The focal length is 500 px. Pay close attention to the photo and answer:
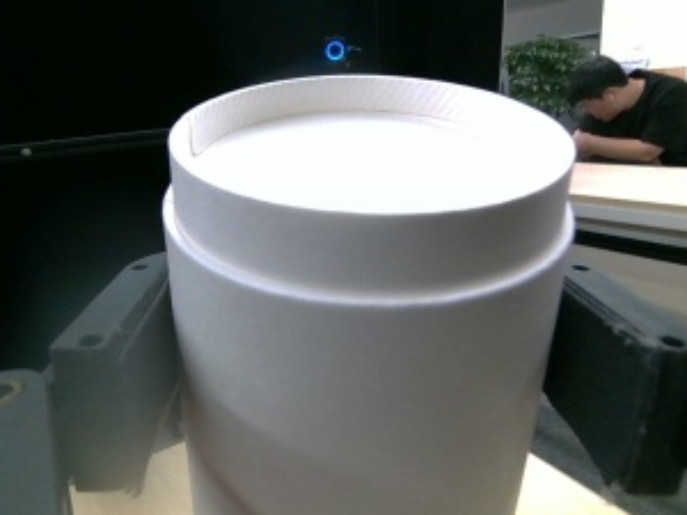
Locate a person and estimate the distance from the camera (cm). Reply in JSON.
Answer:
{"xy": [649, 108], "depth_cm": 214.0}

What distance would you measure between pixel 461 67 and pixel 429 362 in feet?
4.468

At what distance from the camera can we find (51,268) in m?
1.202

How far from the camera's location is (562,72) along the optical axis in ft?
13.700

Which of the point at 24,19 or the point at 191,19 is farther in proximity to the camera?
the point at 191,19

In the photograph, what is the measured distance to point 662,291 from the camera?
138.7 centimetres

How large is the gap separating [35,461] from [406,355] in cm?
4.4

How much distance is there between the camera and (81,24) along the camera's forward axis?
110.2cm

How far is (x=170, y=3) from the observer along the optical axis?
120.4 centimetres

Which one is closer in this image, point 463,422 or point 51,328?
point 463,422

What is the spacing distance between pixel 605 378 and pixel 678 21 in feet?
14.686

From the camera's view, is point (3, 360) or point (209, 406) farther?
point (3, 360)

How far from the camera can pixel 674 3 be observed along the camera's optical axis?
3.588 meters

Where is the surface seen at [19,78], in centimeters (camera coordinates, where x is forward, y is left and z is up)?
(106.3, 73.3, 40.4)

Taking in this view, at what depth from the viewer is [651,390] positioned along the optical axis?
0.073 meters

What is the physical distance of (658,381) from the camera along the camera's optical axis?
0.237 feet

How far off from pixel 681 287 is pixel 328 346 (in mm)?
1559

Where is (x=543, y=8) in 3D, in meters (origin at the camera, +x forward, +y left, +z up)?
(4.523, -1.780, 2.231)
